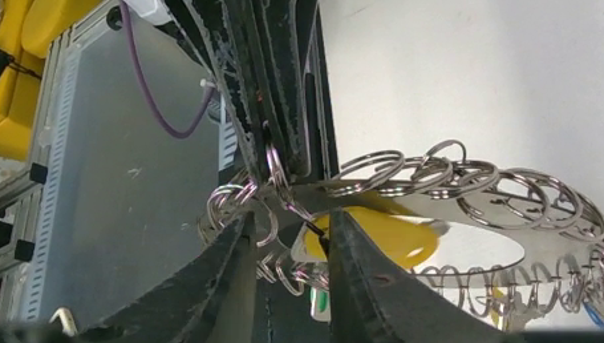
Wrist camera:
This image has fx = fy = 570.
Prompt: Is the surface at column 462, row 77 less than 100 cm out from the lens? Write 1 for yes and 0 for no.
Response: 1

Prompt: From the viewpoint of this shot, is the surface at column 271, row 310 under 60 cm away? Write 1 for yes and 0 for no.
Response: 1

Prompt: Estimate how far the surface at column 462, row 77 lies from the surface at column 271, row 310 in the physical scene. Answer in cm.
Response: Estimated: 25.7 cm.

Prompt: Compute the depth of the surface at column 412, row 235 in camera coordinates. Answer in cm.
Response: The camera is 16.6 cm from the surface at column 412, row 235.

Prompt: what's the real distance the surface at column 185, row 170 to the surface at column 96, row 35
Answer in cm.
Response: roughly 42.0 cm

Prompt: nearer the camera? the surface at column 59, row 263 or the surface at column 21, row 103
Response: I'd say the surface at column 59, row 263.

